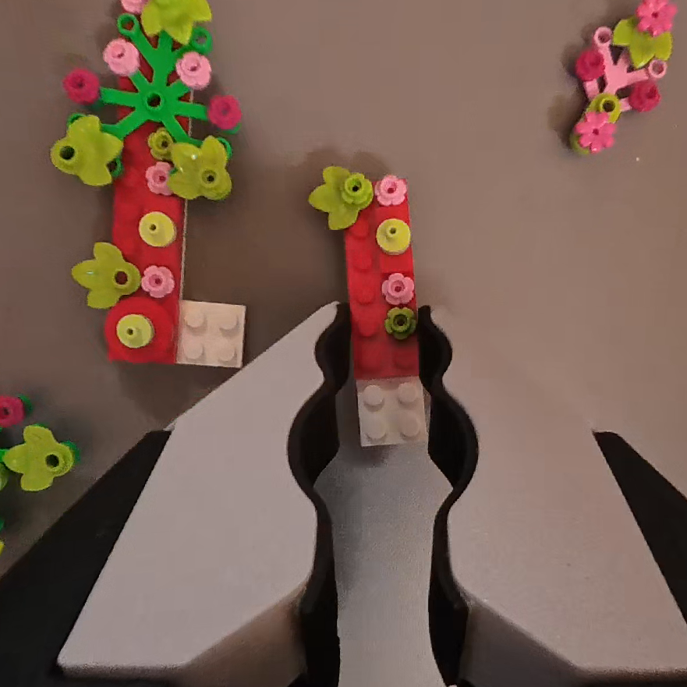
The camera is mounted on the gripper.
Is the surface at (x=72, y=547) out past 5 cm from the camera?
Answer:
yes
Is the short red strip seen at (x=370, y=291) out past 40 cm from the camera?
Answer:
no
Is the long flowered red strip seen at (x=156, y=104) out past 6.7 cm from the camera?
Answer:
yes
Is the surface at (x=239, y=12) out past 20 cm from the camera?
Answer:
no
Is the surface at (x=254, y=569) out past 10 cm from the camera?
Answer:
no
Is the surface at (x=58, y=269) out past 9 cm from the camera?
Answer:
yes
